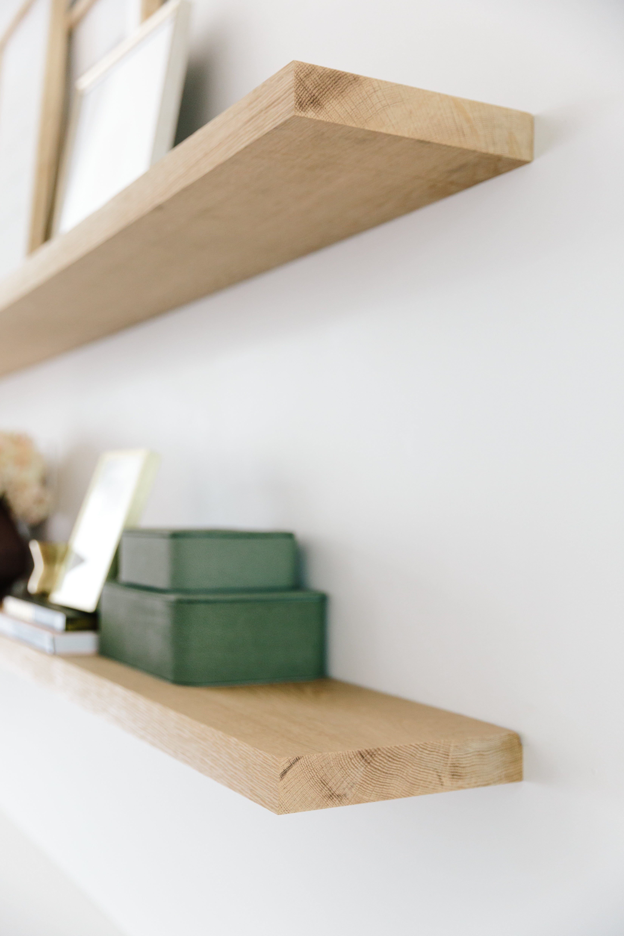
The small green box @ (214, 635) is how far from pixel (183, 431), in feet?
Answer: 1.4
From where the camera stands, is the picture frame @ (104, 525) or the small green box @ (214, 635) closer?
Answer: small green box
What's the camera's distance to pixel (417, 757), in feet?
Answer: 3.5
